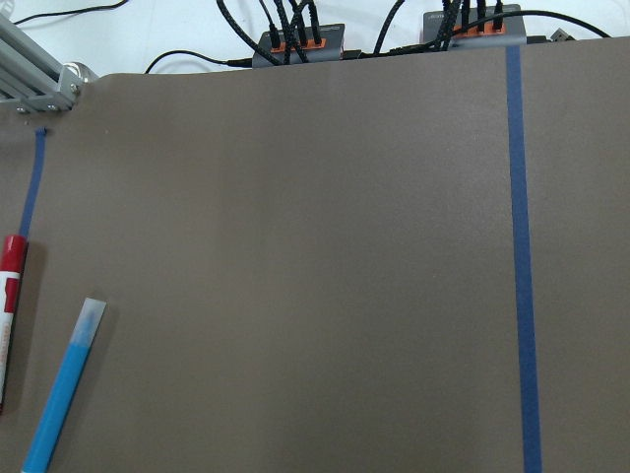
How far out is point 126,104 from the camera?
40.4cm

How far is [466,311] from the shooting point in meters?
0.301

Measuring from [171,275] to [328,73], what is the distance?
0.205 metres

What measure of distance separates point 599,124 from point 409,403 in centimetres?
23.2

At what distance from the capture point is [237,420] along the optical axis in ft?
1.029

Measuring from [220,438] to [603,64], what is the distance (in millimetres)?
380

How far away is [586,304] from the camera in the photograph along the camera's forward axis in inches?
11.31

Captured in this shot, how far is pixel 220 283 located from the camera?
1.127 ft

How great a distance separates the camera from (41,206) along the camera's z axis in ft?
1.302

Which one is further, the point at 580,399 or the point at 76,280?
the point at 76,280

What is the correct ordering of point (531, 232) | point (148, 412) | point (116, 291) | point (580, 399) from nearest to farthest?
point (580, 399)
point (531, 232)
point (148, 412)
point (116, 291)

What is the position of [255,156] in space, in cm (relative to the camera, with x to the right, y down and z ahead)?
(-4.8, -6.3, 36.5)

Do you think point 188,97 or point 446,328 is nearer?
point 446,328

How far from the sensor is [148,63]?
55.3cm

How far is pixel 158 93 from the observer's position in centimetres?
40.0

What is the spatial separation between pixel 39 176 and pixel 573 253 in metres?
0.434

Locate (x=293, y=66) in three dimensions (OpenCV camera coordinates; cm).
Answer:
(-1.8, -14.1, 38.0)

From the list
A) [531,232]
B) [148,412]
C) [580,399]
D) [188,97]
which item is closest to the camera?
[580,399]

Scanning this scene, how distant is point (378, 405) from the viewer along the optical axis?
0.297m

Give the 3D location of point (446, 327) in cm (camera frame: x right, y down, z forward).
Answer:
(8.7, 6.1, 30.1)

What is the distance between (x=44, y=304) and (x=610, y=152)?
0.442 meters

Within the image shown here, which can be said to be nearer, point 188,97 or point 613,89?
point 613,89

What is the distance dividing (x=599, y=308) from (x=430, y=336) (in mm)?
106
